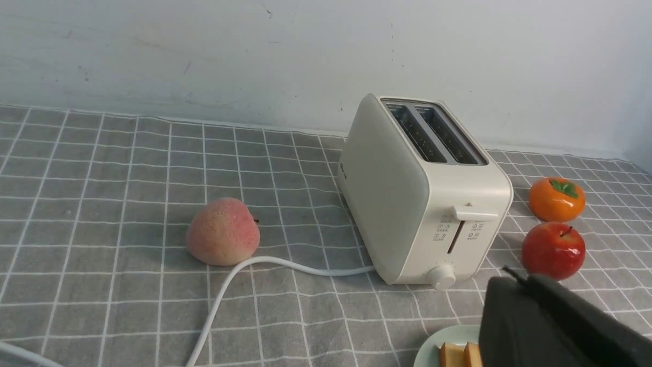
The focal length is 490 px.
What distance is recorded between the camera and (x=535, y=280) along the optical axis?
4.32 inches

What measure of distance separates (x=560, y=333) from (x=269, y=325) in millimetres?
435

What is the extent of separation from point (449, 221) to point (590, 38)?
1.926 ft

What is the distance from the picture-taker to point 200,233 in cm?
50.5

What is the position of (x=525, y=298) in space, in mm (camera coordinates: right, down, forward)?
(42, 24, 102)

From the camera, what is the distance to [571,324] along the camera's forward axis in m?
0.09

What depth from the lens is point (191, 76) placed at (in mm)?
742

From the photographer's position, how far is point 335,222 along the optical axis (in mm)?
664

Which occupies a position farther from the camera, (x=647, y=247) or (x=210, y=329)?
(x=647, y=247)

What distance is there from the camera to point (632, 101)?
1.02 meters

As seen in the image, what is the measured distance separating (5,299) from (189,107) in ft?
1.33

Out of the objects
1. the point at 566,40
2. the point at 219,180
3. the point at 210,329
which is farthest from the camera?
the point at 566,40

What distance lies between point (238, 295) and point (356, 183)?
0.676 ft

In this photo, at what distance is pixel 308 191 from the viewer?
70.3 centimetres

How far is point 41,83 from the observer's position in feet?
2.29

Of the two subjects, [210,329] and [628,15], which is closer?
[210,329]

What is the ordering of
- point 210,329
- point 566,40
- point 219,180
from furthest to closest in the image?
point 566,40
point 219,180
point 210,329

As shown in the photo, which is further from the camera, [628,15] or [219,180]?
[628,15]

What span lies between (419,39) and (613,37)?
0.39 m

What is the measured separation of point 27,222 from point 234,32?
375mm

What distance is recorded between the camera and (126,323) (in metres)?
0.46

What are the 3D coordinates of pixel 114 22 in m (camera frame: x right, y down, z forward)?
(-0.286, -0.217, 0.668)

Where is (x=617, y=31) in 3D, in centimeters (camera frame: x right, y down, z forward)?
(52.9, -27.6, 88.8)
